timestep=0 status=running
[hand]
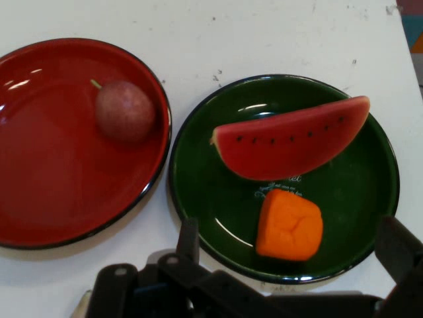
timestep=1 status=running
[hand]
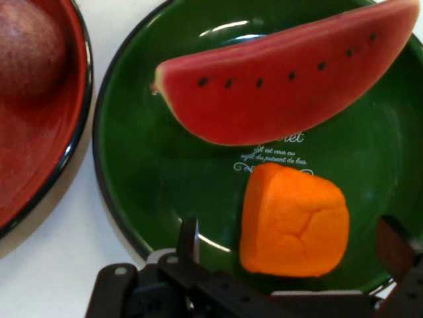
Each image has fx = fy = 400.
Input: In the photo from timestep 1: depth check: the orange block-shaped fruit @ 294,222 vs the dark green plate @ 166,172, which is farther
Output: dark green plate
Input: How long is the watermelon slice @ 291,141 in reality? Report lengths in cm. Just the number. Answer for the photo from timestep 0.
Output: 14
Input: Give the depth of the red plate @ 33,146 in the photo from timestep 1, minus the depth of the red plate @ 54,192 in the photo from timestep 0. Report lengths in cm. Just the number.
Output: -15
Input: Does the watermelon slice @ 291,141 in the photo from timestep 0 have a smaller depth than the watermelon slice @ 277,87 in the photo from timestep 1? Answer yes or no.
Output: No
